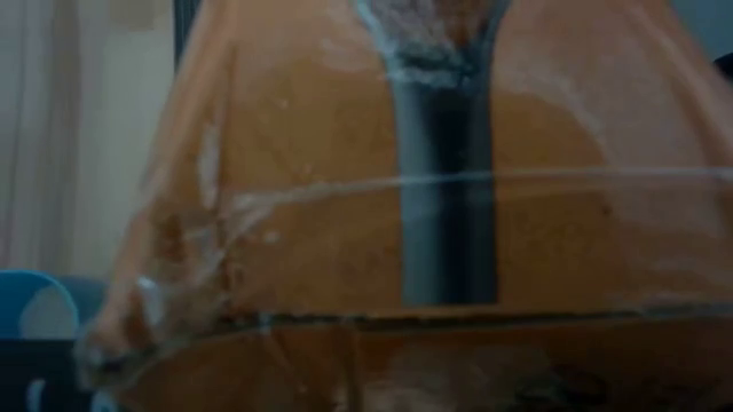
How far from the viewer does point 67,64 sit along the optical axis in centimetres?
35.6

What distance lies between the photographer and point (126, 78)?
14.28 inches

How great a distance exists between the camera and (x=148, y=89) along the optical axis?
0.36 metres

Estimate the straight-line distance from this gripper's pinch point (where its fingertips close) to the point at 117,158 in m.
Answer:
0.35

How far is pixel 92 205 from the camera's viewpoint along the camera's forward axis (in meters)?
0.33

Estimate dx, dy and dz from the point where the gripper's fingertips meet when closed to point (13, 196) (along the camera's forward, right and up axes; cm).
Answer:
(21.5, -32.5, 3.1)

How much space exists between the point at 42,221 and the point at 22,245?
0.03 metres

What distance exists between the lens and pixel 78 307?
0.771 ft

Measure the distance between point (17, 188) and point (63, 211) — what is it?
0.04m

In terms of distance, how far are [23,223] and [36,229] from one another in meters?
0.01

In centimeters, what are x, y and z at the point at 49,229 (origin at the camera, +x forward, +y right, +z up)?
(32.4, -28.3, -1.7)

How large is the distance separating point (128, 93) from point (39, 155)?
9.5cm

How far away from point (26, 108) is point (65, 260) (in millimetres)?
150

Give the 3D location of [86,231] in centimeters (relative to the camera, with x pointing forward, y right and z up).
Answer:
(32.9, -25.4, -1.9)

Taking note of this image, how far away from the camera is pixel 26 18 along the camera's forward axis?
35.8cm

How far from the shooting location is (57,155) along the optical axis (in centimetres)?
33.8

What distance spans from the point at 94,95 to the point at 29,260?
16.1 cm

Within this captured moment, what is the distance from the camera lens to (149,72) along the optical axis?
0.37 m

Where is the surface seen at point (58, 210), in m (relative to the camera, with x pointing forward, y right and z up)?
(0.329, -0.278, 0.000)

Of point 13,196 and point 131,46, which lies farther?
point 131,46

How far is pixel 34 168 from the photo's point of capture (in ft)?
1.09
